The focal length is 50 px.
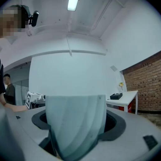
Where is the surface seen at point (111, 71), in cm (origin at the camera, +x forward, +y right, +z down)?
(133.5, 97.2, -26.9)

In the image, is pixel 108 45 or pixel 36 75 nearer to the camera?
pixel 36 75

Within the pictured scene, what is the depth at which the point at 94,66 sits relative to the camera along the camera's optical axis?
1178 mm

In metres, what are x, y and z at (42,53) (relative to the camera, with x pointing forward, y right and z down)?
(0.855, -0.893, -0.646)

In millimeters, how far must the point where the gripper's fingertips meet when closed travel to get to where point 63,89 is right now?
808

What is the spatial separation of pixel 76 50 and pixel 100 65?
2.477 feet

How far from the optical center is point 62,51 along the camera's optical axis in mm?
997

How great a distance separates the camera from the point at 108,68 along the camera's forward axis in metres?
1.331

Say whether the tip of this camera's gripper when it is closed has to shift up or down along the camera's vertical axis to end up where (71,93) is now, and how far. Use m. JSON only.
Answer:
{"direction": "down", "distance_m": 0.193}

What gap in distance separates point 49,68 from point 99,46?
1681mm

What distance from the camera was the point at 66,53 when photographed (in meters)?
1.036

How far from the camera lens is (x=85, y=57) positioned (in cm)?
116.5

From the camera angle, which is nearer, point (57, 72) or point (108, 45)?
point (57, 72)

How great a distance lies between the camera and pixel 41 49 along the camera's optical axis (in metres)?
0.838

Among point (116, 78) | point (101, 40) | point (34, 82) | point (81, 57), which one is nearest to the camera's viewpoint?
point (34, 82)

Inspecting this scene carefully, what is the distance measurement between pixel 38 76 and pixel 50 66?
0.314 metres

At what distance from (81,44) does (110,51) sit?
1.012m

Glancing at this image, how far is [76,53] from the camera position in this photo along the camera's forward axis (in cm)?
111.9

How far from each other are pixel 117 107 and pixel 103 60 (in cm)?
133.7

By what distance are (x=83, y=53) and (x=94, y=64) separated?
0.415 meters

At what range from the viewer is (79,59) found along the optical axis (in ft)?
3.595

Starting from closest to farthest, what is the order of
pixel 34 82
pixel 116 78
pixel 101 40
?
1. pixel 34 82
2. pixel 116 78
3. pixel 101 40

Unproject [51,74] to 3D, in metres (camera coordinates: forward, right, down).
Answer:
(0.843, -0.568, -0.130)

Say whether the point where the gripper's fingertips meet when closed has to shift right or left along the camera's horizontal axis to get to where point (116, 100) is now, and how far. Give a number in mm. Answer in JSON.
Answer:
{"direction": "right", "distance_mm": 722}

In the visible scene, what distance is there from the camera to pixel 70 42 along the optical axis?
109.1 centimetres

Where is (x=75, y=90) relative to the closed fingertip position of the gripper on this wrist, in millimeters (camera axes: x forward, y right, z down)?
(798, -79, 144)
